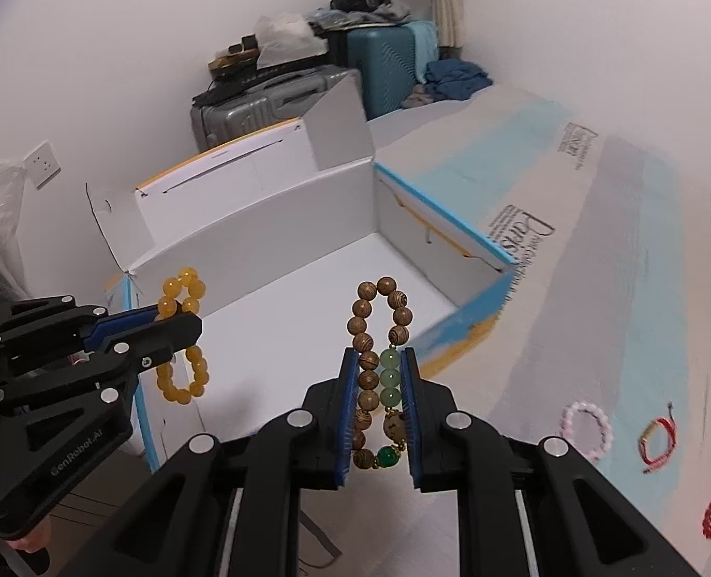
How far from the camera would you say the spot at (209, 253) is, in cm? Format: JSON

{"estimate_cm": 34.6}

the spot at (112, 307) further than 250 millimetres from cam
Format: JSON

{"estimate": true}

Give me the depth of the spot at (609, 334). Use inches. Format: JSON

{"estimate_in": 13.1}

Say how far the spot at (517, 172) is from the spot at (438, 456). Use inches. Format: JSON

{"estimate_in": 27.3}

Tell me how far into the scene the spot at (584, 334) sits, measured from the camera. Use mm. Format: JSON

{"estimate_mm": 338}

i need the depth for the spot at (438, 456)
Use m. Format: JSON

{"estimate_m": 0.070}

